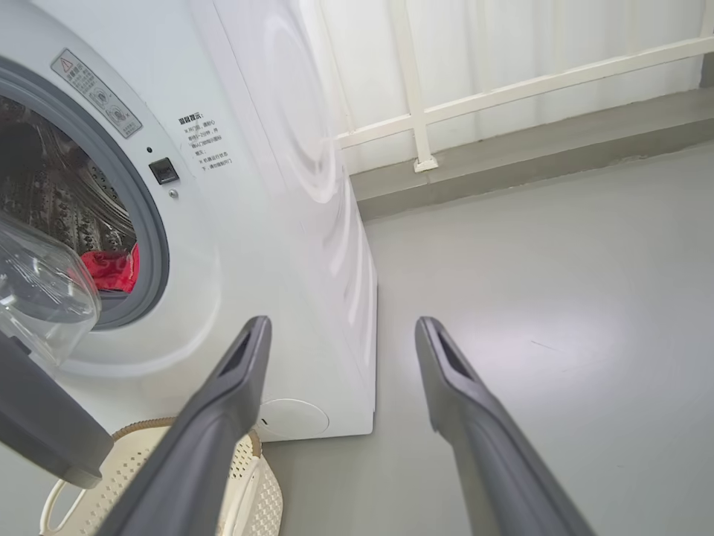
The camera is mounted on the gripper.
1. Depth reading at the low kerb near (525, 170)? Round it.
Roughly 1.03 meters.
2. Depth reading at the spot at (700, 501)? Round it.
Roughly 0.40 meters.
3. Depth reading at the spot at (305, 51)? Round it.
Roughly 0.55 meters.
